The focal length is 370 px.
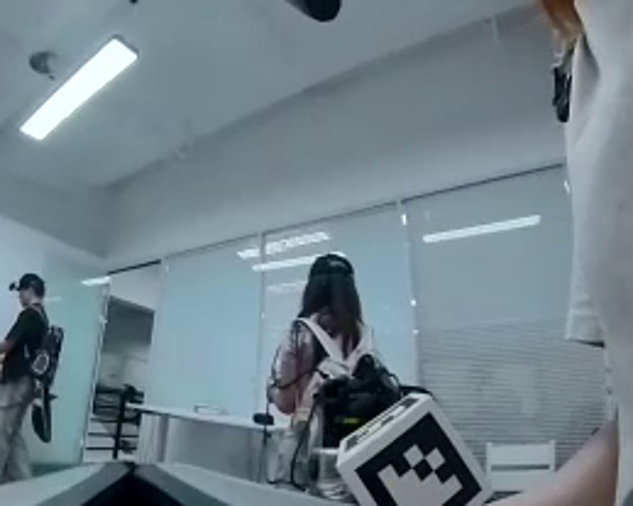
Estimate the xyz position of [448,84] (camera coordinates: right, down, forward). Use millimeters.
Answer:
(1063, -1244, 2919)

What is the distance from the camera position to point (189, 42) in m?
2.47

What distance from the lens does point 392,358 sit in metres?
2.47

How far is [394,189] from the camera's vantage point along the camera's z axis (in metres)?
2.85

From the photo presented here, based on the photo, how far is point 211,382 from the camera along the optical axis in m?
2.84

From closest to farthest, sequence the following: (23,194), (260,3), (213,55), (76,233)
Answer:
1. (260,3)
2. (213,55)
3. (23,194)
4. (76,233)

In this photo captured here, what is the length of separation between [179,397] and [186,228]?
1.64 metres

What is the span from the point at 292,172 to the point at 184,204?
46.57 inches

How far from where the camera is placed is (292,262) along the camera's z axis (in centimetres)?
296.9

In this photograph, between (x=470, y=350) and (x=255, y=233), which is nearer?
(x=470, y=350)

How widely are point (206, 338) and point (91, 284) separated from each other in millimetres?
1715

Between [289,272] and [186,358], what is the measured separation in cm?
115.9

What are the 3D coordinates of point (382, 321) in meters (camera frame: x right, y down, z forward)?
(0.440, 0.439, 2.572)

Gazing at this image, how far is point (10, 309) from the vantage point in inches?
102.07

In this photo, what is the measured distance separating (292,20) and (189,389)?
296.7cm

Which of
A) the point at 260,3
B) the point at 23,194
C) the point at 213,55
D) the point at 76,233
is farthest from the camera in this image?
the point at 76,233

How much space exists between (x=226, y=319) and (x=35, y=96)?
2.59 m

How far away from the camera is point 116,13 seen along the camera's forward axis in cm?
205.2

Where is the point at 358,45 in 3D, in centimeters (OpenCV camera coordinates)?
(40.2, -153.4, 278.9)

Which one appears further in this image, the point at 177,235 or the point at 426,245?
the point at 177,235

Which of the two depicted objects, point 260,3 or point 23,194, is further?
point 23,194

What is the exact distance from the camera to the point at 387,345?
2.51m

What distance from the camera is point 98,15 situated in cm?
199.7
